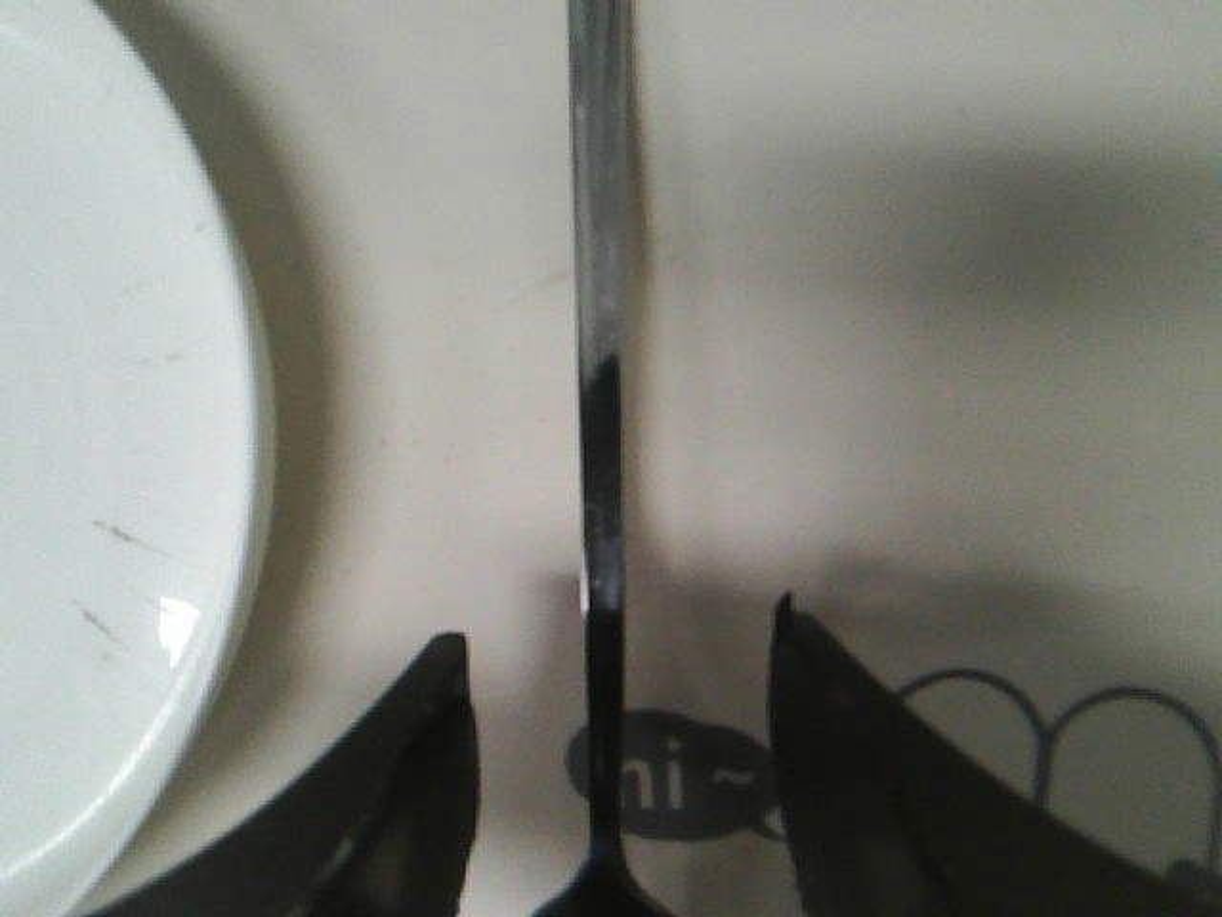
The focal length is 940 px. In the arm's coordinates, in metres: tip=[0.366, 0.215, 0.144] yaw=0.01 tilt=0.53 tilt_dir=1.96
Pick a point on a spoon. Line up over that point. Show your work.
Spoon: pixel (604, 889)
Spot straight below the gripper: (662, 671)
Gap right in the picture ≈ -0.009 m
Gap up in the picture ≈ -0.032 m
Picture right, in the arm's axes = (cos(yaw), sin(yaw)) = (cos(0.01), sin(0.01)) = (1.000, 0.010)
Picture up, in the arm's axes = (-sin(yaw), cos(yaw)) = (-0.010, 1.000)
Move = gap right * picture right + gap up * picture up = -0.009 * (1.000, 0.010) + (-0.032) * (-0.010, 1.000) = (-0.009, -0.032) m
New position = tip + move = (0.366, 0.215) + (-0.009, -0.032) = (0.357, 0.183) m
Length of the move = sqrt((-0.009)^2 + (-0.032)^2) = 0.033 m
Lined up before moving (within 0.02 m)? 0.033 >= 0.02, so no
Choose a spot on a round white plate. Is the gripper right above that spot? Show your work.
Round white plate: pixel (134, 415)
Spot straight below the gripper: (662, 671)
Gap right in the picture ≈ -0.080 m
Gap up in the picture ≈ 0.041 m
Picture right, in the arm's axes = (cos(yaw), sin(yaw)) = (cos(0.01), sin(0.01)) = (1.000, 0.010)
Picture up, in the arm's axes = (-sin(yaw), cos(yaw)) = (-0.010, 1.000)
Move = gap right * picture right + gap up * picture up = -0.080 * (1.000, 0.010) + 0.041 * (-0.010, 1.000) = (-0.080, 0.040) m
New position = tip + move = (0.366, 0.215) + (-0.080, 0.040) = (0.286, 0.255) m
Length of the move = sqrt((-0.080)^2 + 0.040^2) = 0.089 m
Lined up (within 0.02 m)? 0.089 >= 0.02, so no
